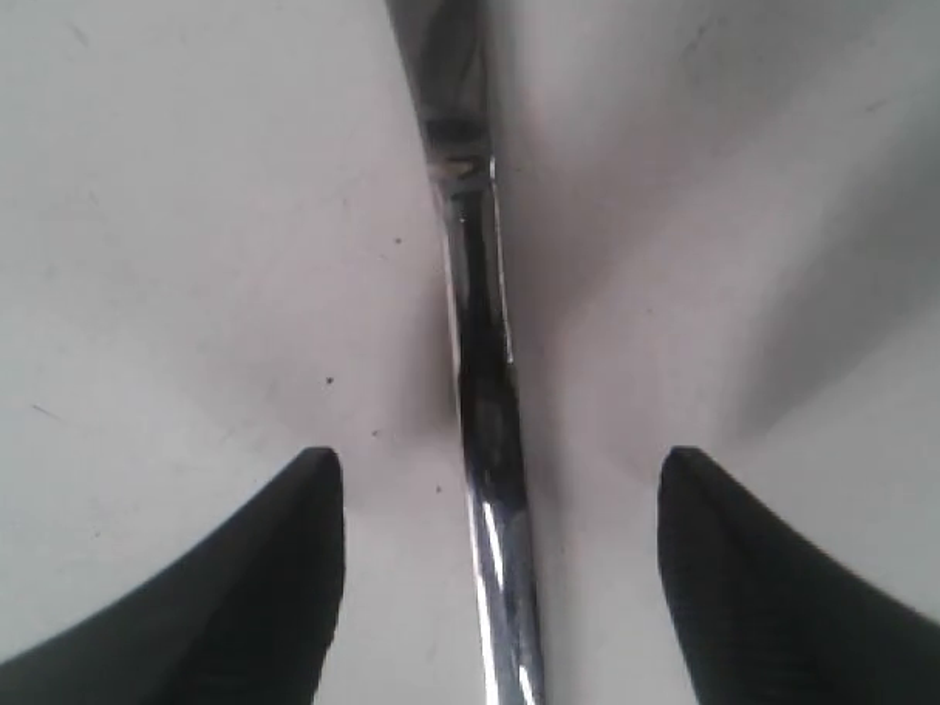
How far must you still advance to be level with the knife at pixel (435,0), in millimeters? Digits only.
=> 29
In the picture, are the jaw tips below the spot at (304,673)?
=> no
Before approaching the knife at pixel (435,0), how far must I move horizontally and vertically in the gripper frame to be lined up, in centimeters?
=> left 1.1, up 7.4
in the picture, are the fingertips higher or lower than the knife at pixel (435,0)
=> lower
